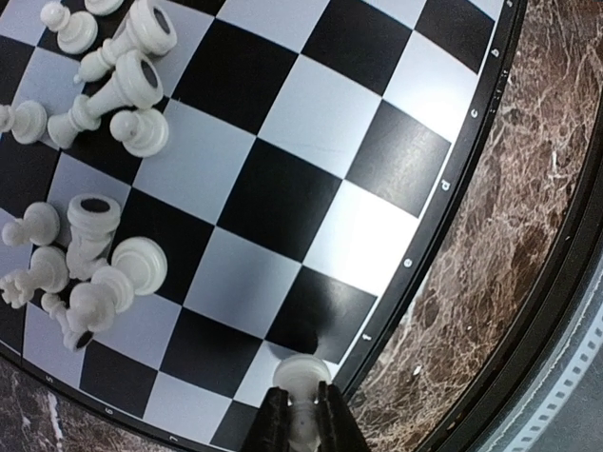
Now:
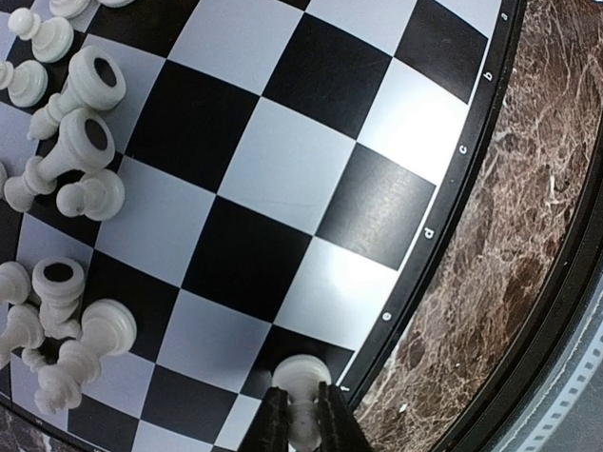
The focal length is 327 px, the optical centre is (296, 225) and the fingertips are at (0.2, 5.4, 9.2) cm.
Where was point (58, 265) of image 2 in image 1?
[95, 200]
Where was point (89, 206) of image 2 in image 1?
[137, 139]
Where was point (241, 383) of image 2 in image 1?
[266, 329]
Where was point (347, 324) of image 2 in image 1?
[372, 268]
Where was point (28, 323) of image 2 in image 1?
[53, 263]
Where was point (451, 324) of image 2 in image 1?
[463, 284]
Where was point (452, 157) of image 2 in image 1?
[464, 119]
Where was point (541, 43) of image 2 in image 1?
[543, 31]
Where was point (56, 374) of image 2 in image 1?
[91, 290]
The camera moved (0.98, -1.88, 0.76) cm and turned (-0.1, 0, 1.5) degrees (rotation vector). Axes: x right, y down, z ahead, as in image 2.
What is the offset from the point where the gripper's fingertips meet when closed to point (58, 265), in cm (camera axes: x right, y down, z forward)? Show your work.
Match in image 1: (95, 200)
Lens distortion: too large to triangulate
Depth: about 8.3 cm
Right of the camera: about -7.5 cm
Down from the camera: about 1.3 cm
Offset = (right, down, depth) - fingertips = (-7.5, 1.3, 8.3) - (0.2, 5.4, 9.2) = (-7.7, -4.1, -0.9) cm
If I closed now, would that point be between the fingertips? no
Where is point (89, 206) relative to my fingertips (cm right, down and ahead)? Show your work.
Match in image 1: (137, 139)
Lens distortion: too large to triangulate
Depth: about 7.6 cm
Right of the camera: about -5.6 cm
Down from the camera: about -0.5 cm
Offset = (right, down, depth) - fingertips = (-5.6, -0.5, 7.6) - (0.2, 5.4, 9.2) = (-5.8, -5.9, -1.6) cm
If I closed now, would that point be between the fingertips? no
